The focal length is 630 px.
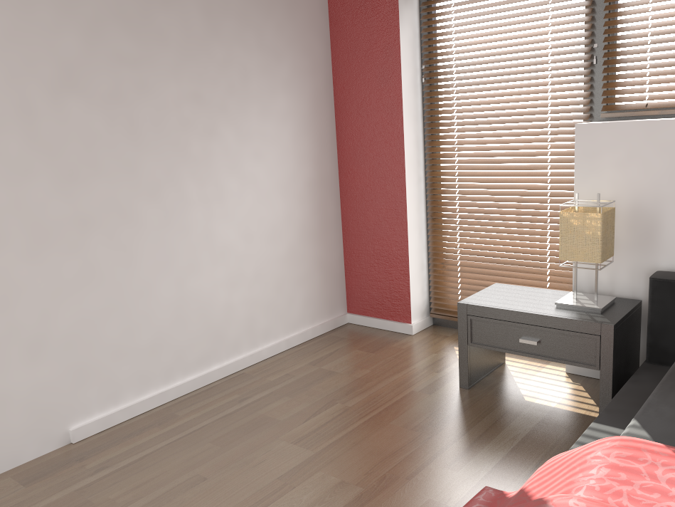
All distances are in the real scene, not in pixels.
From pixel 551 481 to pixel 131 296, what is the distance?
77.4 inches

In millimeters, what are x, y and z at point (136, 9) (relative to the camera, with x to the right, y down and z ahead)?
(-884, -1070, 2791)

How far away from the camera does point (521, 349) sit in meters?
2.77

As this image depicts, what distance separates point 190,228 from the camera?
3.11m

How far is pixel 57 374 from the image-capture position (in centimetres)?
264

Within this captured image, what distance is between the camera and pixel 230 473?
2.39 metres

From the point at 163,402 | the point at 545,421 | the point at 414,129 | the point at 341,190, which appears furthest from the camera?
the point at 341,190

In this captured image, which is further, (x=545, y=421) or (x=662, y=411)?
(x=545, y=421)

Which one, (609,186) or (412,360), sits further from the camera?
(412,360)

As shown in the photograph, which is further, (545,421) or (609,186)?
(609,186)

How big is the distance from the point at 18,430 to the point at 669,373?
2.52 metres

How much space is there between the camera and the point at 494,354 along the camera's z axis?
317cm

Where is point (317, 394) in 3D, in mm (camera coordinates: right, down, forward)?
(-96, 680, 3032)

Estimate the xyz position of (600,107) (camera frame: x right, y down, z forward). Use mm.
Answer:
(1283, -709, 3070)

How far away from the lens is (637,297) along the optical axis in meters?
2.83

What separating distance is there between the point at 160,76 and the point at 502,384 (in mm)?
2157

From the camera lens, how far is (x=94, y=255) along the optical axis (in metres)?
2.73

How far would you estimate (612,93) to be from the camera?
2990mm

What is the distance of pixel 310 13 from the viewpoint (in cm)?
363

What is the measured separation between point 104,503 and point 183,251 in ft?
4.04

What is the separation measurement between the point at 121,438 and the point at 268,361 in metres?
0.99

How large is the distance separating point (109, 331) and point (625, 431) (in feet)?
6.91

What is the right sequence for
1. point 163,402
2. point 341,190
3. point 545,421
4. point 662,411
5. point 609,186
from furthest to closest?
point 341,190 > point 163,402 > point 609,186 > point 545,421 > point 662,411
